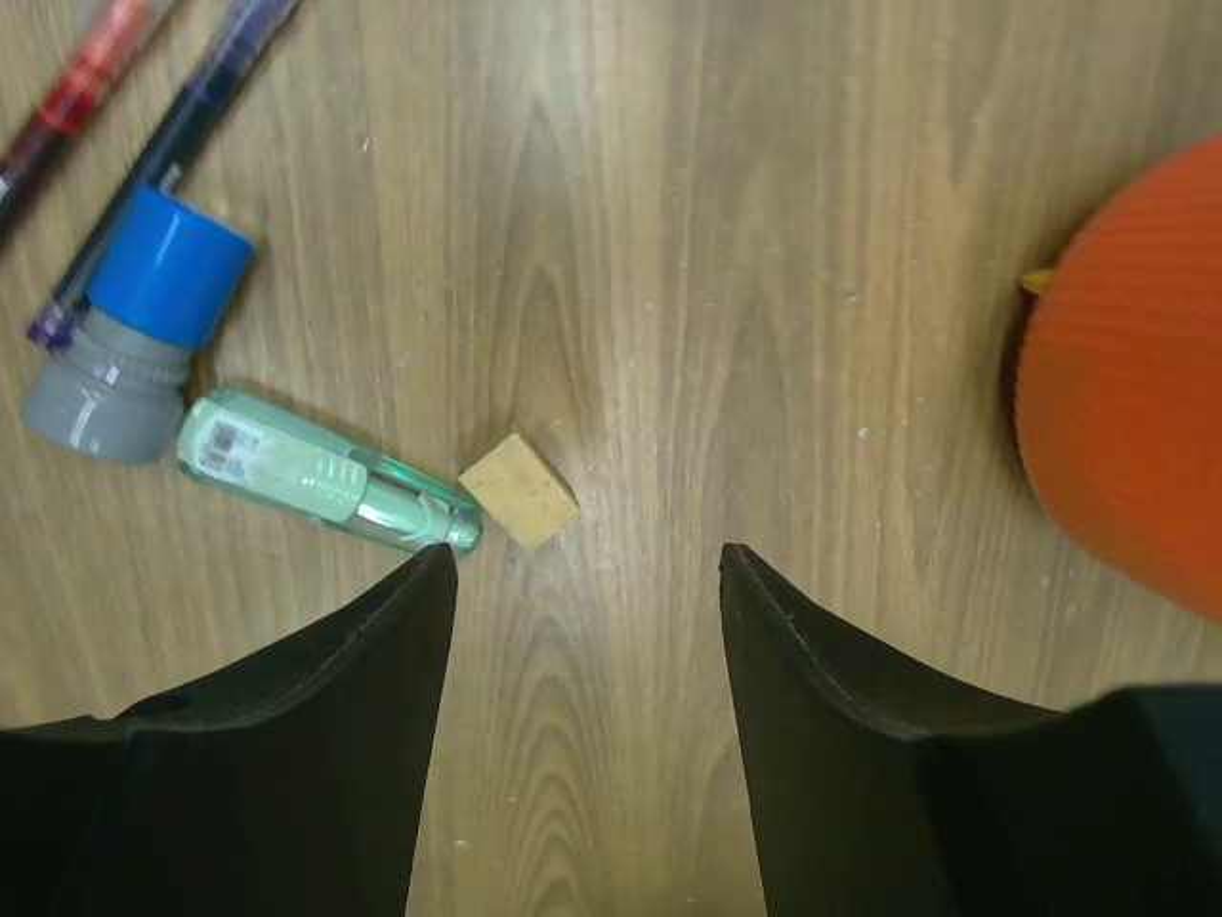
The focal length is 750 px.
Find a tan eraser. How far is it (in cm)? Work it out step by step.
Position in the image: (518, 491)
Endpoints: (487, 455), (556, 532)
Apparent span = sqrt((556 - 487)^2 + (532 - 455)^2) = 103 px
Real span: about 3.1 cm
Depth = focal length * real span / apparent span = 750 * 3.1 / 103 = 22.6 cm
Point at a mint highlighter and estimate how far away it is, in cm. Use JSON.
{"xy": [325, 469], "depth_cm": 20.8}
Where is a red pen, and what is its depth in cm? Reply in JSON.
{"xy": [77, 86], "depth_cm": 17.8}
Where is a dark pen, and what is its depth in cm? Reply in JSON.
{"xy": [191, 115], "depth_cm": 18.3}
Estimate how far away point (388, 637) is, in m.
0.105
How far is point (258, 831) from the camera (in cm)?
6.8
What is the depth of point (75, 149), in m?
0.187
